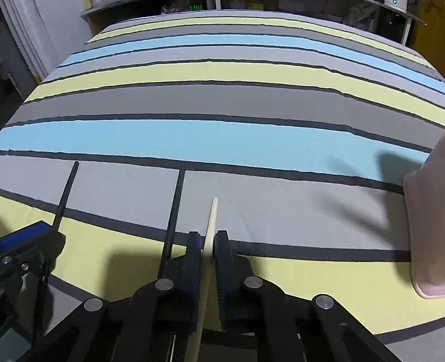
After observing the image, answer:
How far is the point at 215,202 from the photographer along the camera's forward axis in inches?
5.57

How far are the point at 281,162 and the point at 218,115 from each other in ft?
0.22

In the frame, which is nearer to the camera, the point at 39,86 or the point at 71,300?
the point at 71,300

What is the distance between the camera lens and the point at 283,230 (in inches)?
5.06

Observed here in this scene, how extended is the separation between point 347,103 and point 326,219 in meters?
0.13

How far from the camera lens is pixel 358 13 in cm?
92.9

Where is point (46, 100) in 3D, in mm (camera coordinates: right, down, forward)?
(-251, -119, 243)

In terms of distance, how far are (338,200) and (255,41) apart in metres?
0.25

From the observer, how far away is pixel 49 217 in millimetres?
141

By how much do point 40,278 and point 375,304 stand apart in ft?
0.72

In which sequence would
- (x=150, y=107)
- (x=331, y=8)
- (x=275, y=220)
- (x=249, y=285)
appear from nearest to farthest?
(x=249, y=285)
(x=275, y=220)
(x=150, y=107)
(x=331, y=8)

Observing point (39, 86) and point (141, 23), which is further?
point (141, 23)

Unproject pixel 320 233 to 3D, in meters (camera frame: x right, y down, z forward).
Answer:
(0.059, 0.031, 0.126)

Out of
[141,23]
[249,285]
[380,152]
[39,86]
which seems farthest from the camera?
[141,23]

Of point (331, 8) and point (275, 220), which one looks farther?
point (331, 8)

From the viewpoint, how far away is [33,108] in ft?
0.78

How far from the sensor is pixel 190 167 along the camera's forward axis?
158 millimetres

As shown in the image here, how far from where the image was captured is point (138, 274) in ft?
0.39

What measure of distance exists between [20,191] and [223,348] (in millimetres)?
217

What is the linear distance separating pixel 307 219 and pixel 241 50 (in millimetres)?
228

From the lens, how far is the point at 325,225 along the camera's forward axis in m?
0.13

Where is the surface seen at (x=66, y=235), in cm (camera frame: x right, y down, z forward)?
(-11.0, 3.9, 13.2)

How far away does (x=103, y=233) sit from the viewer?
0.436 ft
